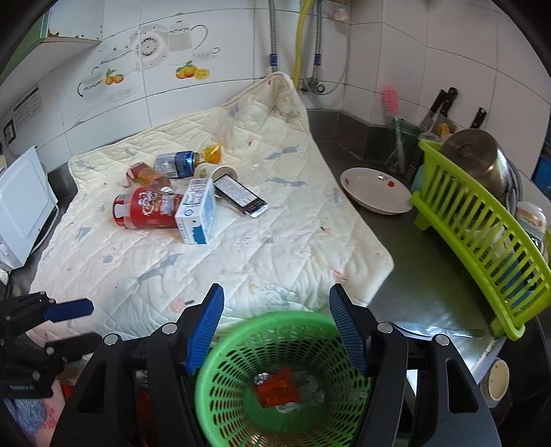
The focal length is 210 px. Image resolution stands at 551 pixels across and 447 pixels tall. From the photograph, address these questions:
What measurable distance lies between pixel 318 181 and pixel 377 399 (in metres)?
0.460

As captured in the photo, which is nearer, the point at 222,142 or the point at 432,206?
the point at 432,206

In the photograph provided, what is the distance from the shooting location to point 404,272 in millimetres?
316

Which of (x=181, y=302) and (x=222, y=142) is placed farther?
(x=222, y=142)

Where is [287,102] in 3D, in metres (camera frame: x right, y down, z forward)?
(0.031, -0.324, 0.450)

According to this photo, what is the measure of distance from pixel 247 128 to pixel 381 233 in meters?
0.407

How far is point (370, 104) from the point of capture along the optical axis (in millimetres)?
518

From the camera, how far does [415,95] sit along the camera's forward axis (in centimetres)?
49.9

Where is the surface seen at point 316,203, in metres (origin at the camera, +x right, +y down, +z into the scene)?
(0.083, -0.061, 0.420)

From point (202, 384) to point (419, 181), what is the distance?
0.620 m

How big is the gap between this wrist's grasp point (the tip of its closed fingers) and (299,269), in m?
0.185

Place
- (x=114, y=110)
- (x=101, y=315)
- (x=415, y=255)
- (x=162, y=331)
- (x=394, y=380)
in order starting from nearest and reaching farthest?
1. (x=394, y=380)
2. (x=162, y=331)
3. (x=101, y=315)
4. (x=415, y=255)
5. (x=114, y=110)

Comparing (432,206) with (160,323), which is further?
(432,206)

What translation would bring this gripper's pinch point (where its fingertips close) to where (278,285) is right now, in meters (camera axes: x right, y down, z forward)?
(0.004, 0.037, 0.165)

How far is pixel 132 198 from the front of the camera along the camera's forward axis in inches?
12.30

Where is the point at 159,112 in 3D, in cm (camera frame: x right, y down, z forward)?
(-34.5, -36.4, 48.6)

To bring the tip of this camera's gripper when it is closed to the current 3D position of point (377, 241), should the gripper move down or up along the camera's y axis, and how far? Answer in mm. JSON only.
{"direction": "up", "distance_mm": 24}

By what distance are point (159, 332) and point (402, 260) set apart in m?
0.382

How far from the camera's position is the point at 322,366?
367mm

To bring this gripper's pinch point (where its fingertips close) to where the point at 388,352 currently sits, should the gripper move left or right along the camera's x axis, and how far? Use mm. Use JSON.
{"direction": "right", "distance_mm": 40}

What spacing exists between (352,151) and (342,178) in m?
0.265

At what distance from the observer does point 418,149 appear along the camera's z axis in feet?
1.610

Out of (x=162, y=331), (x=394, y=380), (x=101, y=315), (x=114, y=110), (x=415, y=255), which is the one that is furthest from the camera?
(x=114, y=110)

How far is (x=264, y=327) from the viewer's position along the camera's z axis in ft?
0.965

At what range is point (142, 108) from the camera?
17.91 inches

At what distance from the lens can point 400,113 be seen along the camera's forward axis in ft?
1.526

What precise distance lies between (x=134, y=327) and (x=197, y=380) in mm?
120
